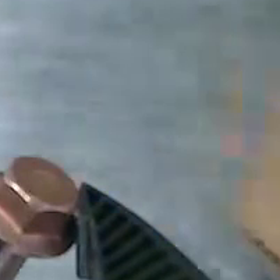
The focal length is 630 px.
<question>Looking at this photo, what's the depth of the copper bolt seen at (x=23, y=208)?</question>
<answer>The copper bolt seen at (x=23, y=208) sits about 108 mm away.</answer>
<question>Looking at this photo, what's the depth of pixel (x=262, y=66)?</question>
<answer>Pixel (x=262, y=66) sits about 174 mm away.</answer>
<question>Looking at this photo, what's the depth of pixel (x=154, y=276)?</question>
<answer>Pixel (x=154, y=276) sits about 99 mm away.</answer>
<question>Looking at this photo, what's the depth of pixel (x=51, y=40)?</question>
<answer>Pixel (x=51, y=40) sits about 162 mm away.</answer>
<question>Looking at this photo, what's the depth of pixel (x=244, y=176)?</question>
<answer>Pixel (x=244, y=176) sits about 176 mm away.</answer>
